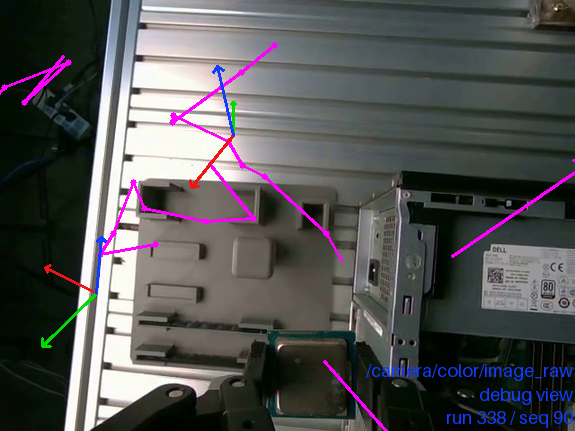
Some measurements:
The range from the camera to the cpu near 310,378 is 15 centimeters.
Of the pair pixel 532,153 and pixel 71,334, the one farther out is pixel 71,334.
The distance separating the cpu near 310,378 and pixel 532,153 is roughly 38 centimeters.
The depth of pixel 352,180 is 40 centimeters.
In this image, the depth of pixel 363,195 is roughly 40 centimeters.
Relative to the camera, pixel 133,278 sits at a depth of 40 centimeters.
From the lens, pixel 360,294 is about 37 centimeters away.
